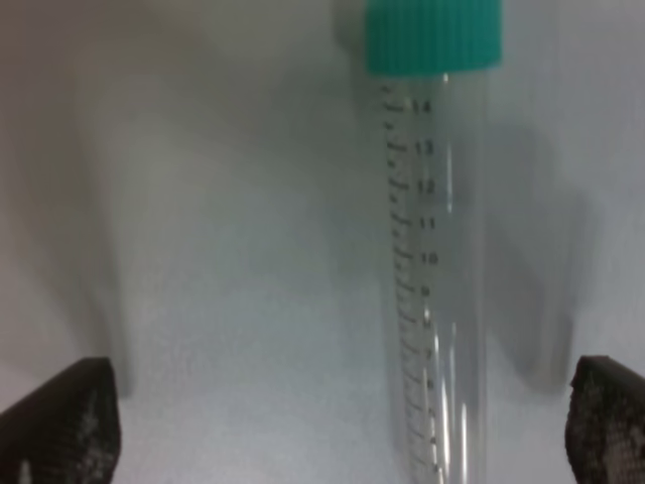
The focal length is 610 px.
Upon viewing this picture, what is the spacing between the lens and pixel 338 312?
13.1 cm

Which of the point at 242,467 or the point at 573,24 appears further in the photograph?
the point at 242,467

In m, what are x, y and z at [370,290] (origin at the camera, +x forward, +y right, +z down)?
(0.130, 0.010, 0.010)

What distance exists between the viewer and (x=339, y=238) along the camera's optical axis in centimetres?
12.6

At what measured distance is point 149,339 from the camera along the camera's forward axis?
131 mm

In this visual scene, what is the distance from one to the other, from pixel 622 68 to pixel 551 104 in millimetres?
15

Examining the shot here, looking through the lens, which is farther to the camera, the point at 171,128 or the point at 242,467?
the point at 242,467

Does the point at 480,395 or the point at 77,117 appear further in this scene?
the point at 480,395

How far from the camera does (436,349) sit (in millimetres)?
132

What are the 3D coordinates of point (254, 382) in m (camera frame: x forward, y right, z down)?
(0.135, -0.015, 0.031)

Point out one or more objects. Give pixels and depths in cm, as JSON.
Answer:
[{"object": "test tube", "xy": [438, 283], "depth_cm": 12.8}]

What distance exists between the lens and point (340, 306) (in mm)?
131

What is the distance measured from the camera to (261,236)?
12.5 centimetres

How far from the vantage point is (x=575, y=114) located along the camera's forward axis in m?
0.121

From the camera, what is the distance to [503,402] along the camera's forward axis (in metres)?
0.140

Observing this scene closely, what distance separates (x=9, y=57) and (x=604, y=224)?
0.120 metres

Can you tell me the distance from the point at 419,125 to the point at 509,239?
0.032 meters

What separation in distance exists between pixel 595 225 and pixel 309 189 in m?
0.060
